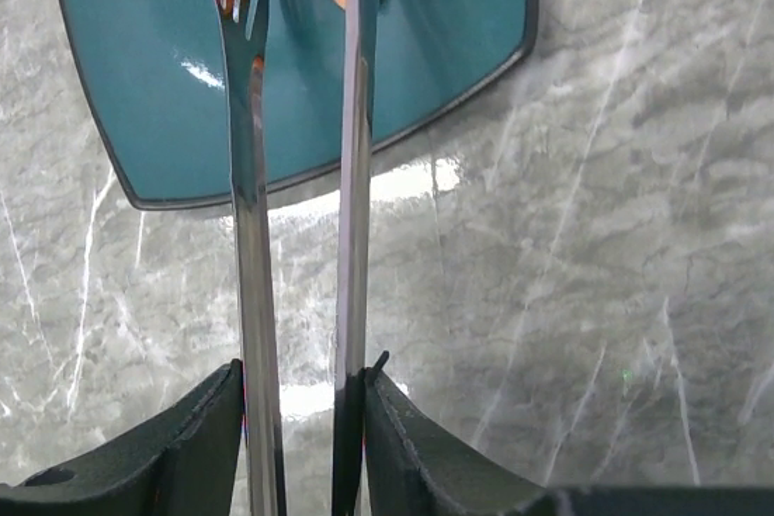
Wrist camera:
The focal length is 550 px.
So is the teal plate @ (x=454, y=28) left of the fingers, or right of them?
Right, judging by the image.
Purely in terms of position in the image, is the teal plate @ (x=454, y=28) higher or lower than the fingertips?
In the image, the teal plate @ (x=454, y=28) appears higher than the fingertips.
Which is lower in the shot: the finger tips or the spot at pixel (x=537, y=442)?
In the shot, the spot at pixel (x=537, y=442) appears lower than the finger tips.
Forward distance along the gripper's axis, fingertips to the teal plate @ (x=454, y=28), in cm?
About 11.3 cm.
